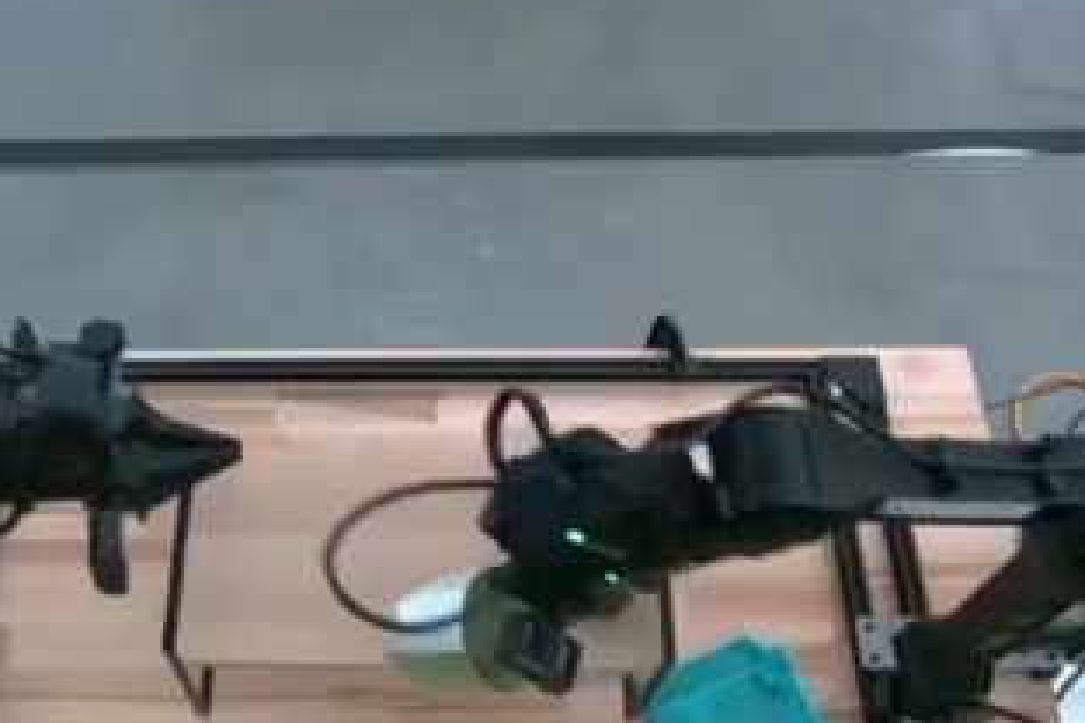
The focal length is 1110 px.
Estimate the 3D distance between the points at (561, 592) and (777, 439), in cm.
18.4
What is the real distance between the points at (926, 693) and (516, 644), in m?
0.408
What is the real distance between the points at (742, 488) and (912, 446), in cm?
10.5
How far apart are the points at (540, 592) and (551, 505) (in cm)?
12.5
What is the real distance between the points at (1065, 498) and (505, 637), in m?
0.321
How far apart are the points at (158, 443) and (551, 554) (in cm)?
26.7
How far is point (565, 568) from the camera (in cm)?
71.2
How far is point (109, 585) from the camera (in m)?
0.683
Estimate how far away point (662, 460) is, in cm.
62.0
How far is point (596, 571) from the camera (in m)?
0.694
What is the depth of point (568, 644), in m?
0.705
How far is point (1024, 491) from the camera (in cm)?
60.3
